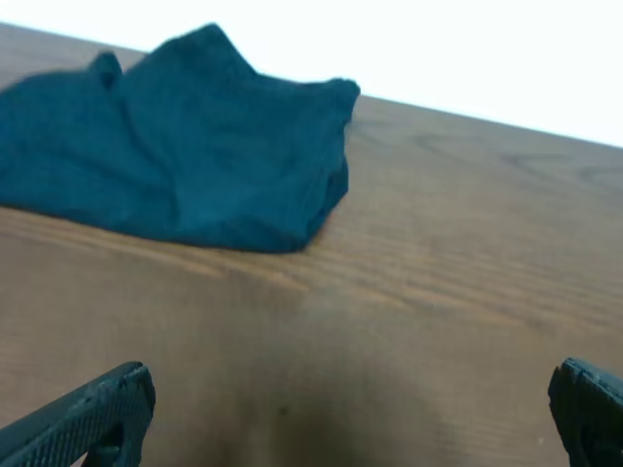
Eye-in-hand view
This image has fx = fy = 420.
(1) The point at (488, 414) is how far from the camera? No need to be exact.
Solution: 24 centimetres
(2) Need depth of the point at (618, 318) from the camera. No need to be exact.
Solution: 31 centimetres
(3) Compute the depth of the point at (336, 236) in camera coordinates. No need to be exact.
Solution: 34 centimetres
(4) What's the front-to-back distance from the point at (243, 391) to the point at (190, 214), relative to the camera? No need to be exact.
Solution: 6 centimetres
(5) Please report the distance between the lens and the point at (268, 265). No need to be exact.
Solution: 31 centimetres
